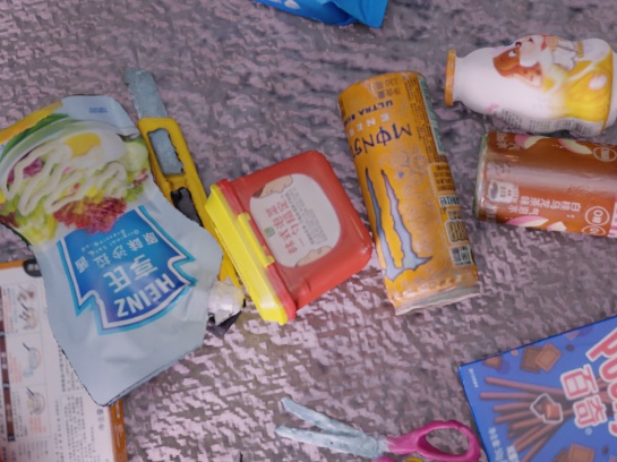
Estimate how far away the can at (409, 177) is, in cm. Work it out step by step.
Opposite edges: (377, 76), (437, 306)
True size ≈ 14.9 cm
Size in the image = √((437 − 377)² + (306 − 76)²) = 238 px
Focal length ≈ 1040 px
Distance from the camera = focal length × true size ÷ size in the image = 1040 × 14.9 ÷ 238 = 65.1 cm
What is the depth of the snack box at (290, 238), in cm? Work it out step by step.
Opposite edges: (219, 180), (295, 315)
True size ≈ 9.6 cm
Size in the image = √((295 − 219)² + (315 − 180)²) = 155 px
Distance from the camera = focal length × true size ÷ size in the image = 1040 × 9.6 ÷ 155 = 64.4 cm
